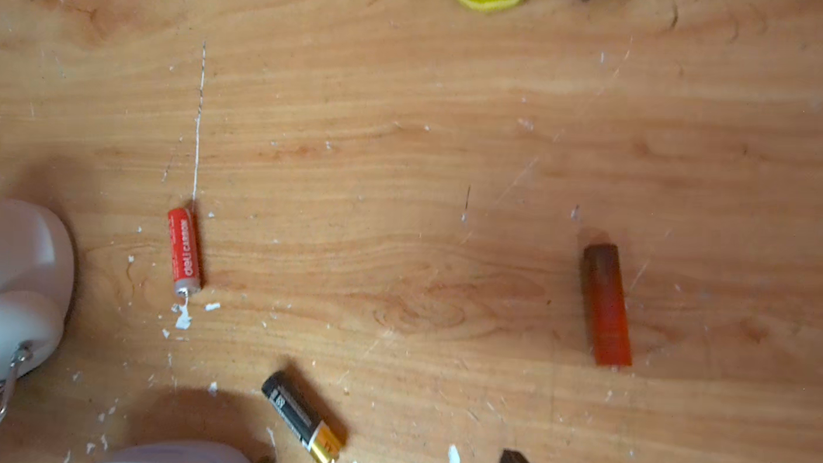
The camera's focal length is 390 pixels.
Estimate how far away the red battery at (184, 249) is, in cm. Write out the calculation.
Physical size ~ 4.9 cm
Opposite edges: (181, 207), (188, 293)
Apparent size = sqrt((188 - 181)**2 + (293 - 207)**2) = 86 px
Distance from the camera = focal length * physical size / apparent size = 390 * 4.9 / 86 = 22.2 cm
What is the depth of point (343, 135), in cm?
22.8
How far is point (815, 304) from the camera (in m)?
0.15
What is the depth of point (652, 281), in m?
0.17
